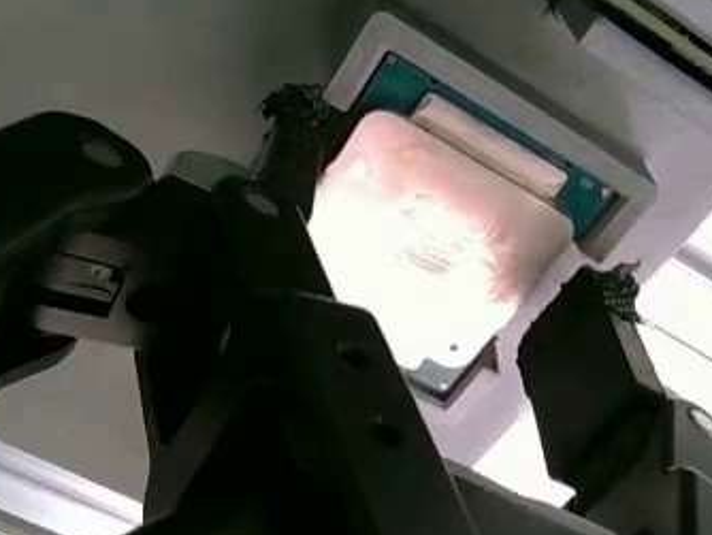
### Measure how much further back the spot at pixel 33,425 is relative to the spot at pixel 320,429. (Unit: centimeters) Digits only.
12.0

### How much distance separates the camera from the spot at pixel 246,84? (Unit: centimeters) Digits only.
15.2

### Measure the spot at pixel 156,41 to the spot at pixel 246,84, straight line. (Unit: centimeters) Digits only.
1.7

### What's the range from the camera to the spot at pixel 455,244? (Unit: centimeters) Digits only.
14.4

